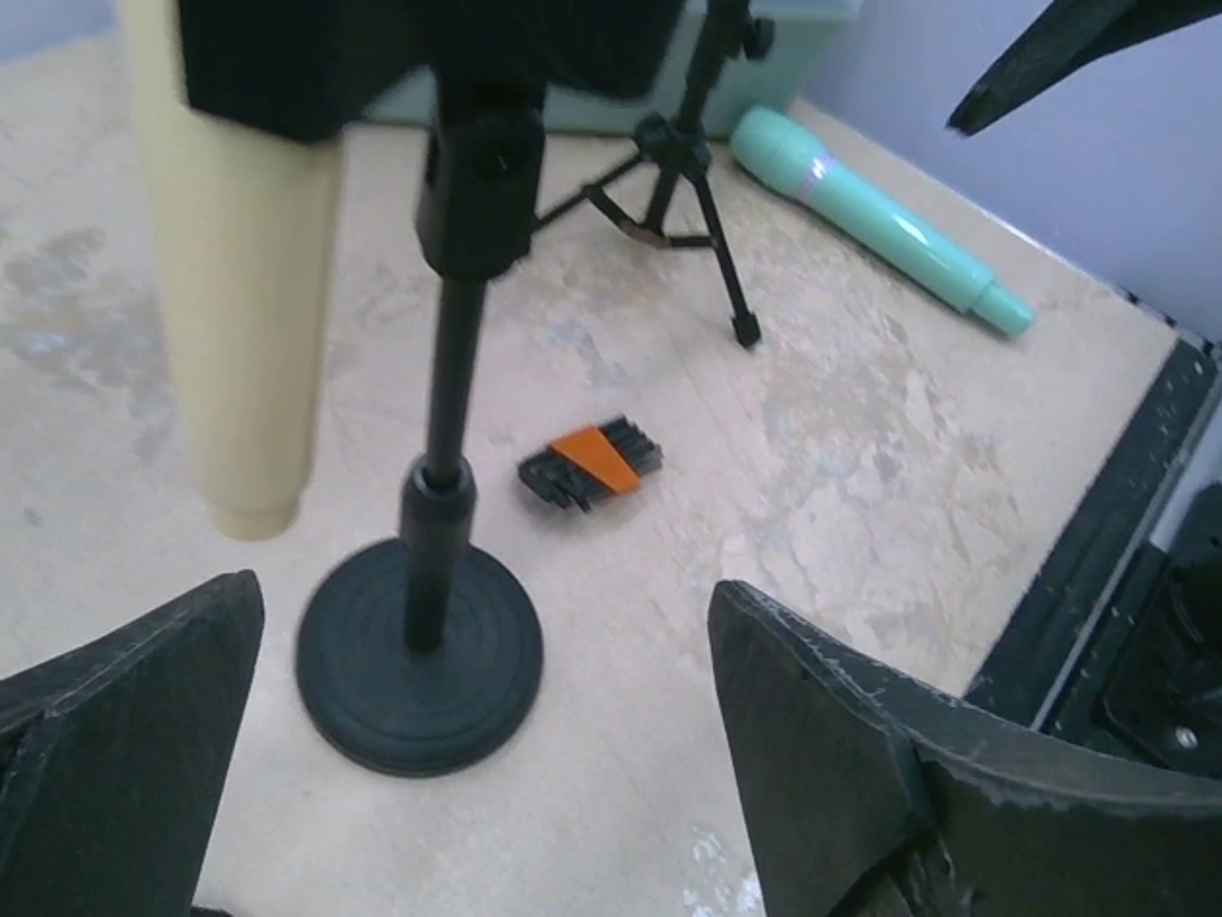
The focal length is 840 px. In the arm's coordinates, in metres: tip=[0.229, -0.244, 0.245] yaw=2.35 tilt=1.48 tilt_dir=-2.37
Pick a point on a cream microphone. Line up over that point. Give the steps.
Cream microphone: pixel (243, 187)
Where the gripper would land: (440, 862)
Offset right in the picture: about -0.042 m
Offset up in the picture: about 0.039 m
Picture right, in the arm's axes = (cos(yaw), sin(yaw)) = (cos(2.35), sin(2.35)) = (-0.703, 0.711)
Picture up, in the arm's axes = (-sin(yaw), cos(yaw)) = (-0.711, -0.703)
Move = offset right * picture right + offset up * picture up = -0.042 * (-0.703, 0.711) + 0.039 * (-0.711, -0.703) = (0.002, -0.057) m
Goal = tip + move = (0.229, -0.244) + (0.002, -0.057) = (0.231, -0.301) m
Distance to move = sqrt(0.002^2 + (-0.057)^2) = 0.057 m
Lined up before the move (within 0.02 m)? 0.057 >= 0.02, so no
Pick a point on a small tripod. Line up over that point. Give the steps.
Small tripod: pixel (735, 33)
Where the gripper would land: (440, 862)
Offset right in the picture: about 0.120 m
Offset up in the picture: about 0.355 m
Picture right, in the arm's axes = (cos(yaw), sin(yaw)) = (cos(2.35), sin(2.35)) = (-0.703, 0.711)
Picture up, in the arm's axes = (-sin(yaw), cos(yaw)) = (-0.711, -0.703)
Move = offset right * picture right + offset up * picture up = 0.120 * (-0.703, 0.711) + 0.355 * (-0.711, -0.703) = (-0.337, -0.164) m
Goal = tip + move = (0.229, -0.244) + (-0.337, -0.164) = (-0.108, -0.408) m
Distance to move = sqrt((-0.337)^2 + (-0.164)^2) = 0.375 m
Lined up before the move (within 0.02 m)? 0.375 >= 0.02, so no
